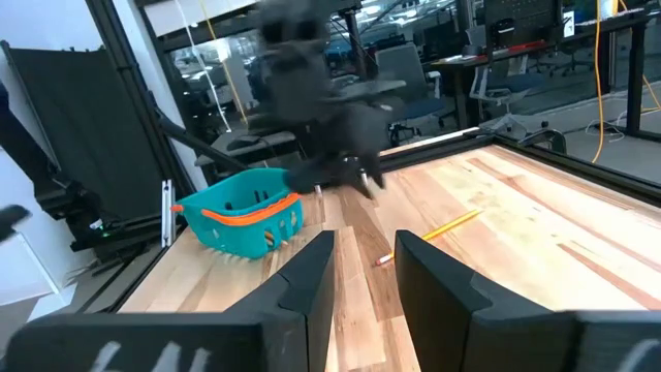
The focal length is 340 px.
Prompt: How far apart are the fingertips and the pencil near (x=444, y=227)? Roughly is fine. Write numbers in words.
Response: thirty-nine centimetres

